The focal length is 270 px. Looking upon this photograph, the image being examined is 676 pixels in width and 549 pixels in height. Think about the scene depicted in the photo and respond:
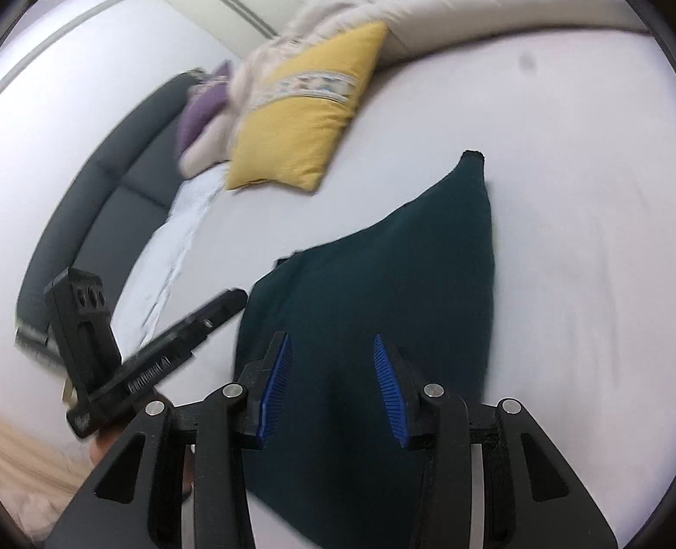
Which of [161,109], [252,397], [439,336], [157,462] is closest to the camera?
[157,462]

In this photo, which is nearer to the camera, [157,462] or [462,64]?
[157,462]

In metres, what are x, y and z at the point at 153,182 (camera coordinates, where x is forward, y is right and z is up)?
(1.373, -1.194, 0.605)

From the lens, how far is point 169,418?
6.2cm

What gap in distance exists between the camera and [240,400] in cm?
7.2

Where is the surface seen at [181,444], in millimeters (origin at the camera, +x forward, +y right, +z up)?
(62, -49, -54)

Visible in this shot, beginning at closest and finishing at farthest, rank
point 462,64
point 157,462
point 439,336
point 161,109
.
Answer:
point 157,462, point 439,336, point 462,64, point 161,109

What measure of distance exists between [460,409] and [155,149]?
2.00m

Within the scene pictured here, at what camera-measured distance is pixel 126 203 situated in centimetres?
126.0

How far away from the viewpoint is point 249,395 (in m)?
0.08

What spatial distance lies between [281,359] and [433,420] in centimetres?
6.2

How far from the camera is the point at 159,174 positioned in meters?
1.39

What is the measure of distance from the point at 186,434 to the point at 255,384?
0.100 ft

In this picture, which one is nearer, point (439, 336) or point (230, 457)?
point (230, 457)

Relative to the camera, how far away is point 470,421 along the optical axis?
2.65 inches

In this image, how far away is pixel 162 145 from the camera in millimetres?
1376

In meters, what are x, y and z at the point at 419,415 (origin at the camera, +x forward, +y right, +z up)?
(0.072, 0.025, -0.043)

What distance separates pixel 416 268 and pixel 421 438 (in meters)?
0.13

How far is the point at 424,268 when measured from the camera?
0.575 feet

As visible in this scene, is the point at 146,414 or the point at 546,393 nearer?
the point at 146,414

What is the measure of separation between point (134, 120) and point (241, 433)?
2.07 meters

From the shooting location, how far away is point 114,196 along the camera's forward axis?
119.2cm
